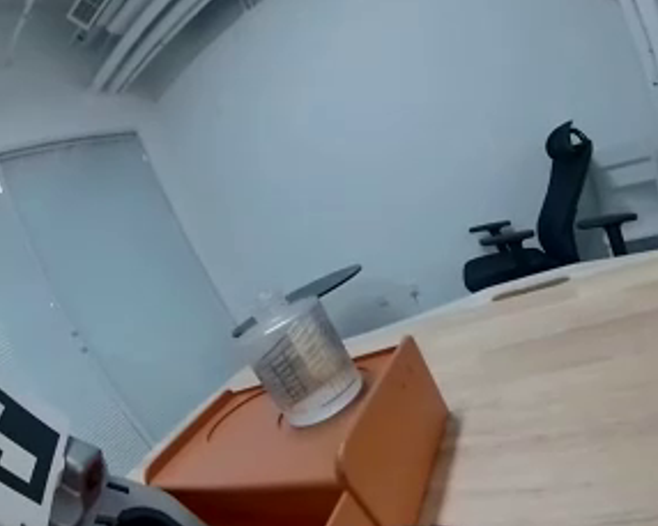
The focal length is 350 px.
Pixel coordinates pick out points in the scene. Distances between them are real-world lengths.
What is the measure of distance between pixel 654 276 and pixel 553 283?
14.4 centimetres

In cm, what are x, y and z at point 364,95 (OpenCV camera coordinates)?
(17.5, -100.0, 207.7)

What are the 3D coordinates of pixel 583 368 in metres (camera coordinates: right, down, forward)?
(0.208, 0.079, 0.227)

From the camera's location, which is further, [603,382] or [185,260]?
[185,260]

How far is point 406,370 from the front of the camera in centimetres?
23.7

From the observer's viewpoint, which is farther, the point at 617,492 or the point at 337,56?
the point at 337,56

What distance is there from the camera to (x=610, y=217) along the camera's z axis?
3.265ft

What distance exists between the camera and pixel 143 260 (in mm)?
2384

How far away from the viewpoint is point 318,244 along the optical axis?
8.005 feet

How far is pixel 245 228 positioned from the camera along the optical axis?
2652 mm

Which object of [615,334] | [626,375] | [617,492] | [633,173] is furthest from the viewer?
[633,173]

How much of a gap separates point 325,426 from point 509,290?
39.3 centimetres

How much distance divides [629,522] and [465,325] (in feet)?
1.15

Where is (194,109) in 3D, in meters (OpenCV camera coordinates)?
(-1.010, -1.151, 2.643)

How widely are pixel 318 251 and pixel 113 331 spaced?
138.7cm

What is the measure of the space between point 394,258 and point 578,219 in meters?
1.14

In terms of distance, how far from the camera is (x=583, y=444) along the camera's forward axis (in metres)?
0.16

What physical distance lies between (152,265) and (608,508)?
2.68 meters

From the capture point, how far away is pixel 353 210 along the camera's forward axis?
227.2 cm

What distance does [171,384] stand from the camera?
7.169ft

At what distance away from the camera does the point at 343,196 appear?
2.28 metres

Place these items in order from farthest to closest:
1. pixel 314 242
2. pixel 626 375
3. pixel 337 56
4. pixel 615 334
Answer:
pixel 314 242
pixel 337 56
pixel 615 334
pixel 626 375

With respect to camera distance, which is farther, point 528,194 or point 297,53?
point 297,53
